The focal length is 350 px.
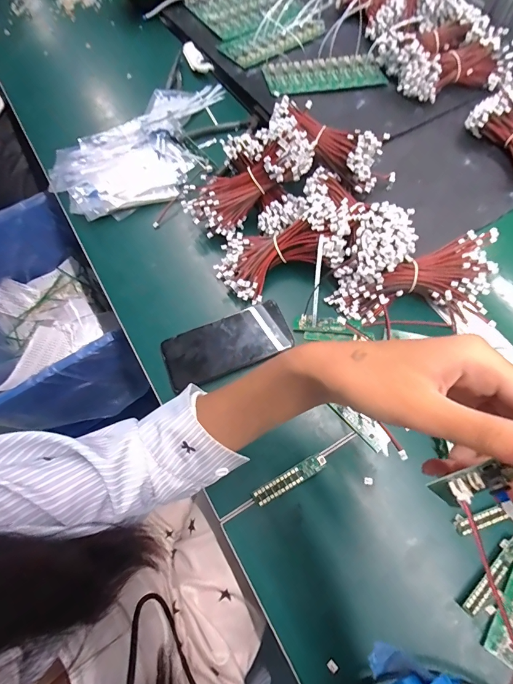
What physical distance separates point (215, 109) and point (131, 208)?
0.243 m

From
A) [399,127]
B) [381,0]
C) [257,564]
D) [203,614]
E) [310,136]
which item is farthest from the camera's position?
[381,0]

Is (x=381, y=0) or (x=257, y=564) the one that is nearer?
(x=257, y=564)

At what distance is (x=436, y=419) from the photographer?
15.6 cm

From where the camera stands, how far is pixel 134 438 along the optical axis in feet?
0.961

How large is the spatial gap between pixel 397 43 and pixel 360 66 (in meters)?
0.062

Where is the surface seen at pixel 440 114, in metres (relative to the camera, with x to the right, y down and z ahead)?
(0.289, -0.357, 0.543)

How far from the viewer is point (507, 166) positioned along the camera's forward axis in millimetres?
503

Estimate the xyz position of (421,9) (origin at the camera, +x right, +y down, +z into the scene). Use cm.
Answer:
(26.3, -52.9, 54.9)

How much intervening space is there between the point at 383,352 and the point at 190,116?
57.2cm

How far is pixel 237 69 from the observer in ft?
1.975

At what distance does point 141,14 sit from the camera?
658 millimetres

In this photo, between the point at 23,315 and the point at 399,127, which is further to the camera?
the point at 23,315

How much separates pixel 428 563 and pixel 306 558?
0.115m

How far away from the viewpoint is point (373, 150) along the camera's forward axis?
1.467 feet

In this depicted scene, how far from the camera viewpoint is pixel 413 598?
0.319 meters

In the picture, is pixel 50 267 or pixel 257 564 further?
pixel 50 267

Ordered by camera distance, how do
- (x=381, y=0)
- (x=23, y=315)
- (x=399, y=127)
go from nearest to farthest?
(x=399, y=127) → (x=381, y=0) → (x=23, y=315)

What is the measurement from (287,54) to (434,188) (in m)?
0.351

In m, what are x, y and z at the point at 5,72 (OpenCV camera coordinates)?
(-0.513, -0.549, 0.704)

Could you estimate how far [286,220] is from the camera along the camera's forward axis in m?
0.445

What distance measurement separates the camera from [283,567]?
35.3 cm

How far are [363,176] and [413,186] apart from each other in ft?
0.301
